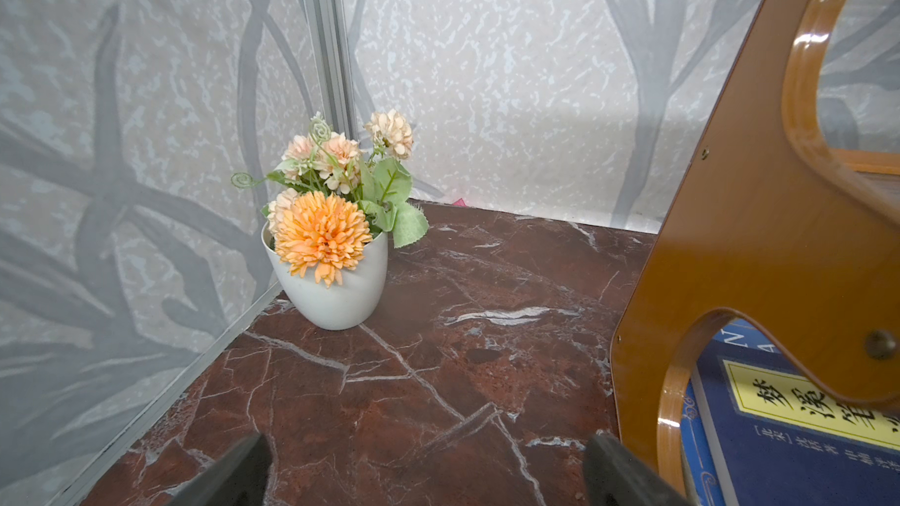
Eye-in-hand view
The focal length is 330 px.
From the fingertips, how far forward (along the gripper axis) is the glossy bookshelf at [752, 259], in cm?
About 4.8cm.

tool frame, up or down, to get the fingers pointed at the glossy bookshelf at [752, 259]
Up.

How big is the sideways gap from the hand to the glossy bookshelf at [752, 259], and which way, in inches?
Right: 4.8in.

